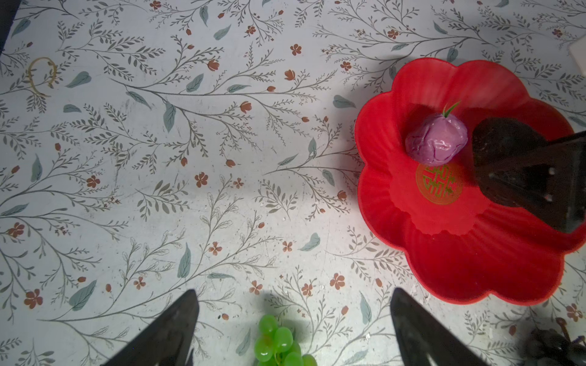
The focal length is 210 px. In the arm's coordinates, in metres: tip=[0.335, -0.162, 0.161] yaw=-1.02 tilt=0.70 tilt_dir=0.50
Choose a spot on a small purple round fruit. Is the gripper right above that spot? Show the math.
Small purple round fruit: pixel (438, 140)
Where the gripper would land: (285, 262)
Offset right in the image ~ 0.162 m
Offset up in the image ~ 0.119 m
Image right, in the arm's axes = (cos(yaw), sin(yaw)) = (cos(-1.02), sin(-1.02)) = (0.523, -0.852)
Image up, in the arm's axes = (-sin(yaw), cos(yaw)) = (0.852, 0.523)
Move = offset right * image right + offset up * image up = 0.162 * (0.523, -0.852) + 0.119 * (0.852, 0.523) = (0.186, -0.076) m
New position = tip + move = (0.335, -0.162) + (0.186, -0.076) = (0.521, -0.238) m
Length of the move = sqrt(0.186**2 + (-0.076)**2) = 0.201 m
Lined up (within 0.02 m)? 0.201 >= 0.02, so no
